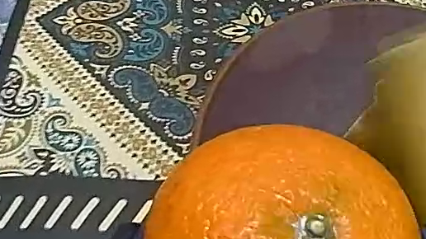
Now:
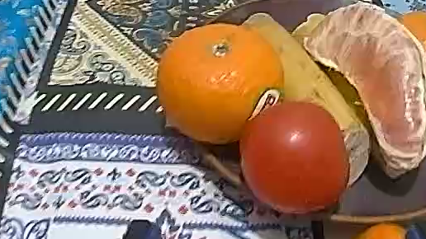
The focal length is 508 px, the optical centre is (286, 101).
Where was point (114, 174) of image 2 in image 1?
out of view
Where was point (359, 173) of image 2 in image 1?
out of view
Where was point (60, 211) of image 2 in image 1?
out of view
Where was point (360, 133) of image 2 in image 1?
out of view
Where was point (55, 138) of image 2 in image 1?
out of view
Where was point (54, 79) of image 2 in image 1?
out of view
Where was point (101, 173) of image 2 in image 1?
out of view
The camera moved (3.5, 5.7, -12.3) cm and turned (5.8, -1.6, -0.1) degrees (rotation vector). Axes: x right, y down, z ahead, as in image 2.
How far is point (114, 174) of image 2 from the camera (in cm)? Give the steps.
Same point in image 1: out of view, so can't triangulate
Estimated depth ≈ 25.4 cm
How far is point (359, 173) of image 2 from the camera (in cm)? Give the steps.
Same point in image 1: out of view, so can't triangulate
Estimated depth ≈ 26.7 cm
